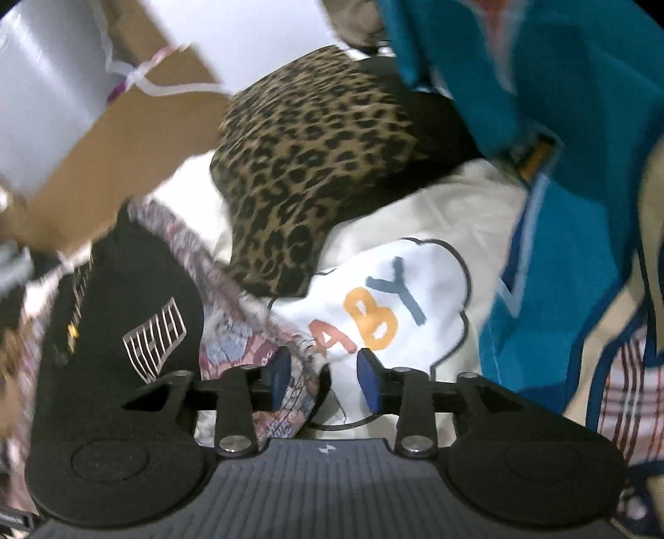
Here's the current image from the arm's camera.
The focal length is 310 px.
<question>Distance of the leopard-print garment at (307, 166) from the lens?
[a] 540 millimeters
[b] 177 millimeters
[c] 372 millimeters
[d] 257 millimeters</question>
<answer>[d]</answer>
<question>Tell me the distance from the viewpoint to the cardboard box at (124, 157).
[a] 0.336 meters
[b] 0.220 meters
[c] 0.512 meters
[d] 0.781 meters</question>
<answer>[c]</answer>
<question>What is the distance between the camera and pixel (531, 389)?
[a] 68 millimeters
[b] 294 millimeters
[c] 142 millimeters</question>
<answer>[c]</answer>
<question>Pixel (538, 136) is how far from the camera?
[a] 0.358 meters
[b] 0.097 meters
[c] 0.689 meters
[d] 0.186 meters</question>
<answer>[d]</answer>
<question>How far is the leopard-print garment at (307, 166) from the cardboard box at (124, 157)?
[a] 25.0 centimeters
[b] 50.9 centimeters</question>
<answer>[b]</answer>
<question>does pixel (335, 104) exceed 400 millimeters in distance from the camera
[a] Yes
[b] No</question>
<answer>[b]</answer>
